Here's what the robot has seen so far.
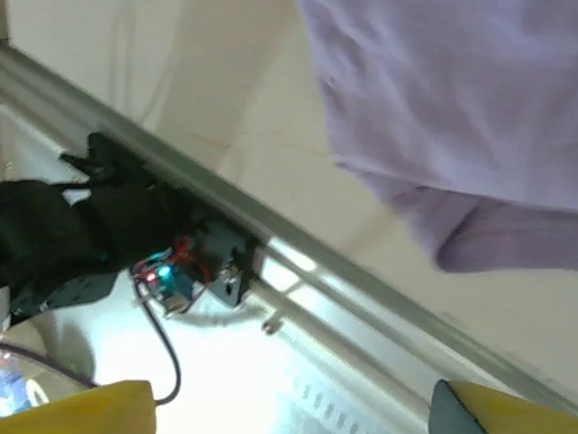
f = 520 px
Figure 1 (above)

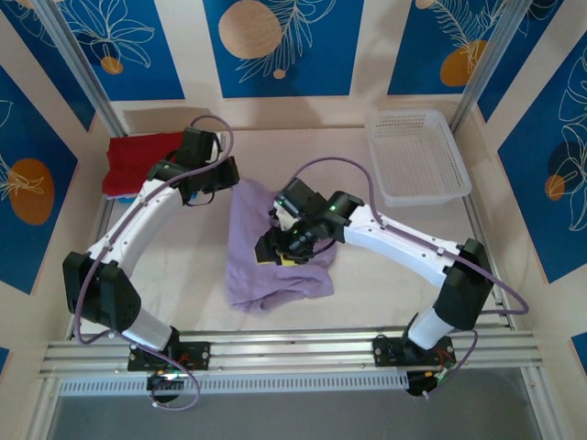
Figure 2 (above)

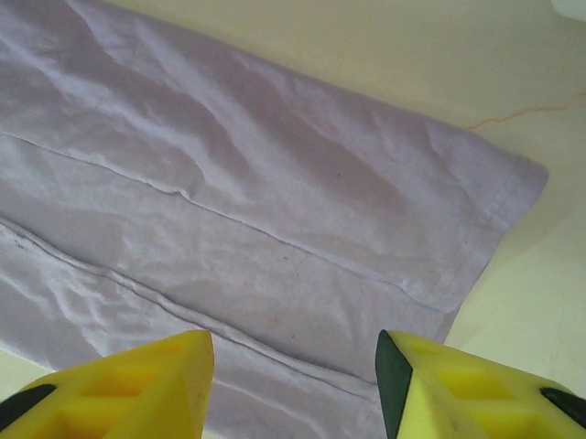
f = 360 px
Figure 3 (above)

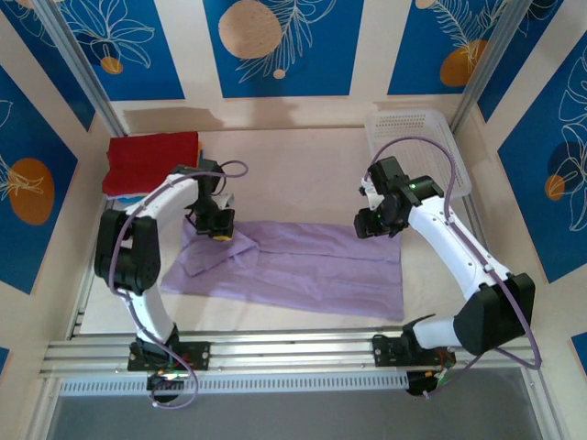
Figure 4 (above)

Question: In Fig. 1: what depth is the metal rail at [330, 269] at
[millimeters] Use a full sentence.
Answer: The metal rail at [330, 269] sits 328 mm from the camera.

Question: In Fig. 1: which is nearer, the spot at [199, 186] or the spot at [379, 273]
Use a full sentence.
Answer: Between the spot at [199, 186] and the spot at [379, 273], the one closer to the camera is the spot at [379, 273].

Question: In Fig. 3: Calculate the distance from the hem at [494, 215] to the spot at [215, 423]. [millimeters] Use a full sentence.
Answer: The Euclidean distance from the hem at [494, 215] to the spot at [215, 423] measures 251 mm.

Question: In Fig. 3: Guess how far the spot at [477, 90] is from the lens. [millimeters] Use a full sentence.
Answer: The z-distance from the camera to the spot at [477, 90] is 217 mm.

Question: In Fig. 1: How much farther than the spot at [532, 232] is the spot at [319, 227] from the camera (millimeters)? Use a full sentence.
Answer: The depth of the spot at [319, 227] exceeds that of the spot at [532, 232] by 85 mm.

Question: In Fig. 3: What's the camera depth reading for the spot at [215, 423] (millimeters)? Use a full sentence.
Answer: The depth of the spot at [215, 423] is 274 mm.

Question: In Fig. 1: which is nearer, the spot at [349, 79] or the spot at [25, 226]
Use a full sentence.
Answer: In the depth comparison of the spot at [349, 79] and the spot at [25, 226], the closer one is the spot at [349, 79].

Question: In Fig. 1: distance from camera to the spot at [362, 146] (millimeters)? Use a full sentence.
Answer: The spot at [362, 146] has a depth from the camera of 282 mm.

